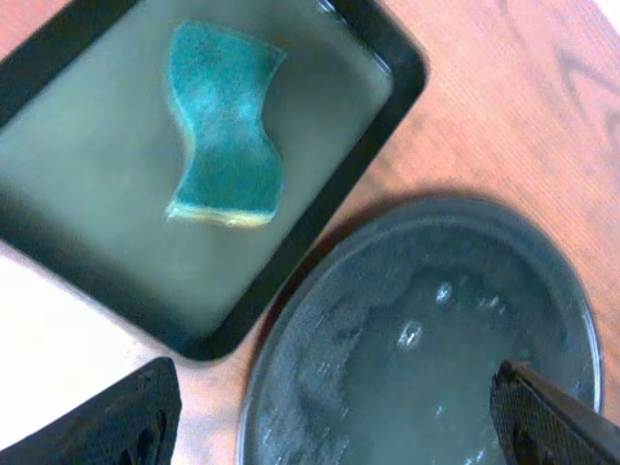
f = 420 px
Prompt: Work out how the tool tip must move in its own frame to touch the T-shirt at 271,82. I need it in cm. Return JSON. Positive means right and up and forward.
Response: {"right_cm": null, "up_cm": null, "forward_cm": null}

Prompt: At which pixel can you see a green tray, and how far away, in cm? Return JSON.
Response: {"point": [398, 78], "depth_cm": 34.1}

